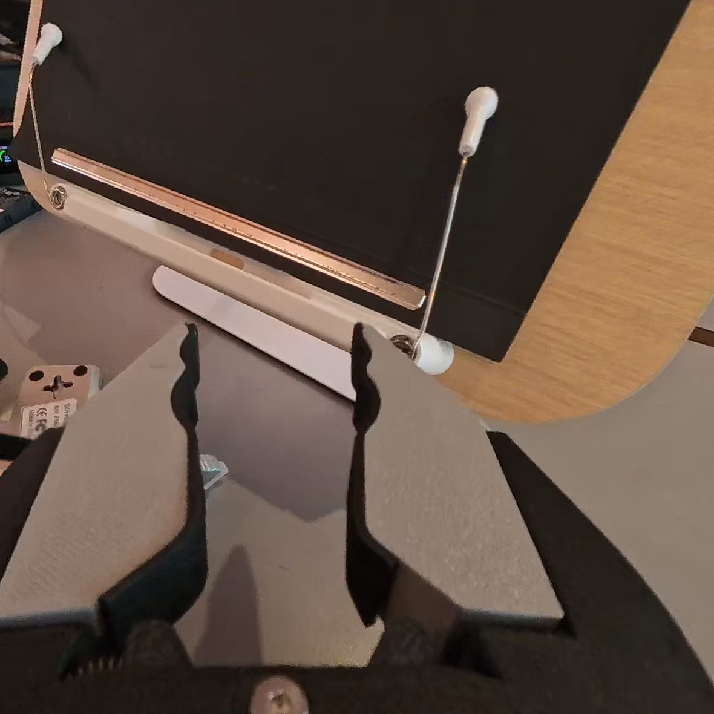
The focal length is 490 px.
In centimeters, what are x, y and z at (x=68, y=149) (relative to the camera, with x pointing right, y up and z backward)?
(-15.8, 11.2, -24.4)

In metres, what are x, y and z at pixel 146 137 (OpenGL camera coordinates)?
(-0.105, 0.107, -0.227)

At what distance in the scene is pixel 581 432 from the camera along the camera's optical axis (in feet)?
0.968

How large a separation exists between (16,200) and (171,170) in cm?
25.2

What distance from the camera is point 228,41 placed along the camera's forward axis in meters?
0.211

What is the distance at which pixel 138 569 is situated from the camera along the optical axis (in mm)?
62

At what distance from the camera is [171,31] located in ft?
0.717

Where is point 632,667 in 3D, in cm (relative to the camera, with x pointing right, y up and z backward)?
(3.1, -3.7, -6.2)

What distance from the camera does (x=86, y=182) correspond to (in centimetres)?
23.8

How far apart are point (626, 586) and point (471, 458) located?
28mm

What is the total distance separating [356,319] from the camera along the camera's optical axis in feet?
0.604

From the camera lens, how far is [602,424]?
0.993 feet

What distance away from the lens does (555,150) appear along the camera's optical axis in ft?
0.589

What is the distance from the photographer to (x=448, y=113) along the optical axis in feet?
0.616
